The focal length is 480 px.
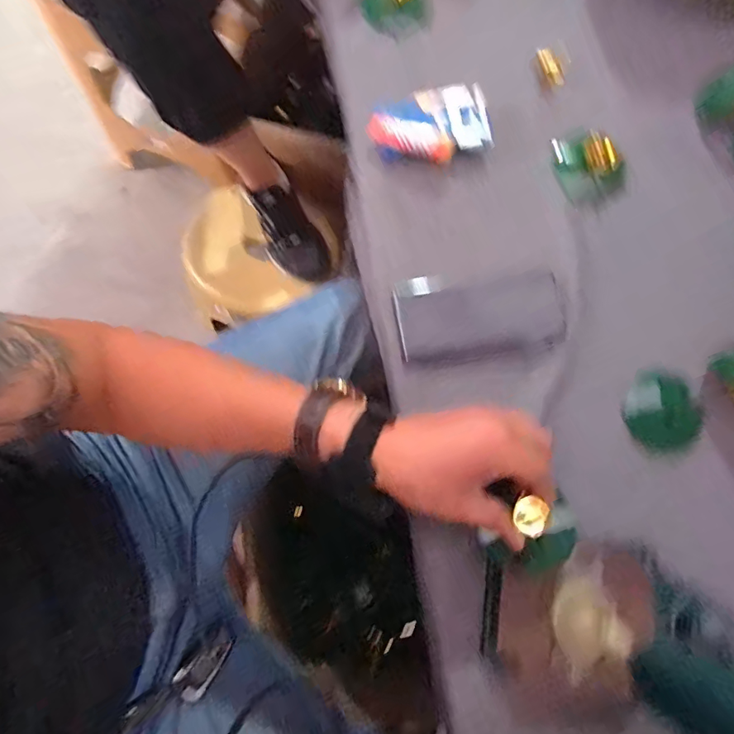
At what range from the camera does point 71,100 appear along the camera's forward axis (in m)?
1.10

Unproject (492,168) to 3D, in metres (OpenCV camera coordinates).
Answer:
(0.132, -0.209, 0.511)

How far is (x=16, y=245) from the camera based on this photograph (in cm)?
130.5

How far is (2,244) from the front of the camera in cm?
131.1

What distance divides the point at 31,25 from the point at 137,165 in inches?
12.24

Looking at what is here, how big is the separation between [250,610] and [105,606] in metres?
0.21

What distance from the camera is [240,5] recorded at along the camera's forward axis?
2.890ft

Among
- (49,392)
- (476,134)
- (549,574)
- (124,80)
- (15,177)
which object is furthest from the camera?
(15,177)

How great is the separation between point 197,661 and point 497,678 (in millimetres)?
312

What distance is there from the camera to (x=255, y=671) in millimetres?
559

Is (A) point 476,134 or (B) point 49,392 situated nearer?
(B) point 49,392

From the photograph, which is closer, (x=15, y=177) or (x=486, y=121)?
(x=486, y=121)

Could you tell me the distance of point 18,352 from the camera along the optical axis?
0.29 meters

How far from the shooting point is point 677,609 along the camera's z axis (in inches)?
15.75

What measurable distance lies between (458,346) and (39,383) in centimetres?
32.8

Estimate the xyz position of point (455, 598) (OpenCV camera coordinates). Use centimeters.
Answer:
(7.4, 19.5, 40.9)

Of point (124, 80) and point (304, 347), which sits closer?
point (304, 347)

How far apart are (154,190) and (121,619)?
106.9 cm

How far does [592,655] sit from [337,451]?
0.26 metres

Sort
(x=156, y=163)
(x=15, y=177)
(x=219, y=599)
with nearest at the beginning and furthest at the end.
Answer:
(x=219, y=599) → (x=156, y=163) → (x=15, y=177)

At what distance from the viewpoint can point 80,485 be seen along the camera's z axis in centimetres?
49.7

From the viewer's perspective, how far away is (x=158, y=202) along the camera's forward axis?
4.154 ft

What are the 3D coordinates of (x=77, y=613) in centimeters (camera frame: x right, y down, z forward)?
(-28.8, 24.5, 48.2)
